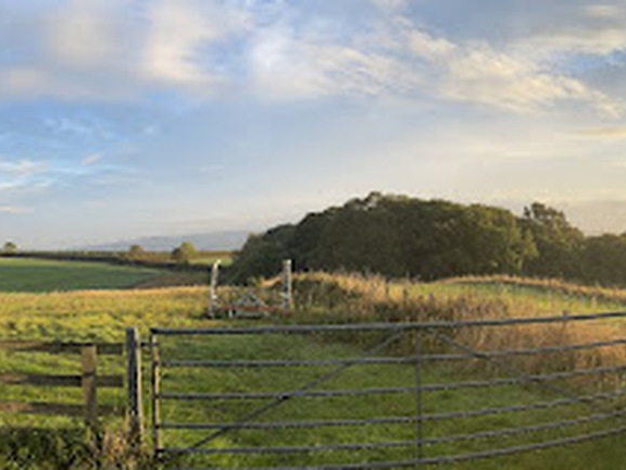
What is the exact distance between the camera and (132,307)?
3057cm

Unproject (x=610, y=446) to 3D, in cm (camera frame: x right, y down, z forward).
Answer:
(437, 311, 967)

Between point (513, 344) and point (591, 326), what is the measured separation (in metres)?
2.78

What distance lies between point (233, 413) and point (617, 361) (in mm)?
8575

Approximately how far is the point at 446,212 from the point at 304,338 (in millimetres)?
43329

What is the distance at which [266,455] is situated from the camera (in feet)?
32.0

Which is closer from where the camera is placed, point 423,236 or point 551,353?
point 551,353

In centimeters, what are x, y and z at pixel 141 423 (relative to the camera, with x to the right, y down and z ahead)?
(-220, 243, 849)

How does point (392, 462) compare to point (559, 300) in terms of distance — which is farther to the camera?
point (559, 300)

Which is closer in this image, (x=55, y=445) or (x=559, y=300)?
(x=55, y=445)

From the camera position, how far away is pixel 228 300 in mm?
31911

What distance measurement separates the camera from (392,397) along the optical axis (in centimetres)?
1387

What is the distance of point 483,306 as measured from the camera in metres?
21.1

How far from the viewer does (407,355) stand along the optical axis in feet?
59.6

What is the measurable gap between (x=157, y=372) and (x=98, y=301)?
27012 millimetres

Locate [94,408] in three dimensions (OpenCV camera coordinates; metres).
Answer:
(-2.83, 2.24, 8.51)

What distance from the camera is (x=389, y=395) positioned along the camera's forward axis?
556 inches

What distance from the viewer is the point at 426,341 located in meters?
18.5

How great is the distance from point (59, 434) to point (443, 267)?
5347 centimetres

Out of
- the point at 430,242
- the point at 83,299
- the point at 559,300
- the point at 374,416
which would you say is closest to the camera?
the point at 374,416

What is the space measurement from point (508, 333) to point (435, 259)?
44.0m

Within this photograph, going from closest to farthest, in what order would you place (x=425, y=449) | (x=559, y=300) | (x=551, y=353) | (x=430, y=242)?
1. (x=425, y=449)
2. (x=551, y=353)
3. (x=559, y=300)
4. (x=430, y=242)

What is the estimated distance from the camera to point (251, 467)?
29.8 feet
